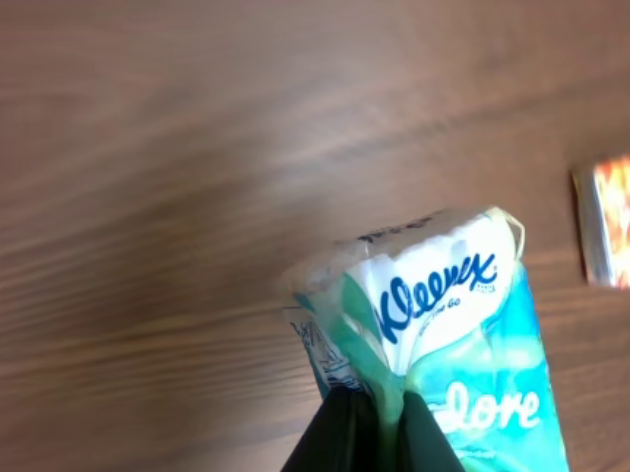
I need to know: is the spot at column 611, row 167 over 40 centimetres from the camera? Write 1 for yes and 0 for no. 0
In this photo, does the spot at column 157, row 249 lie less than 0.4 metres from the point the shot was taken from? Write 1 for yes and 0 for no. 1
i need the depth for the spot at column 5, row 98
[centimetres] It's 24.8 centimetres away.
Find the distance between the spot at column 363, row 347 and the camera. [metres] Depth: 0.084 metres.
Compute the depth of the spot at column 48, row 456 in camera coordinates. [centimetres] About 26.6 centimetres.
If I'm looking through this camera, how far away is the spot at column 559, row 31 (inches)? Looks like 10.7 inches.
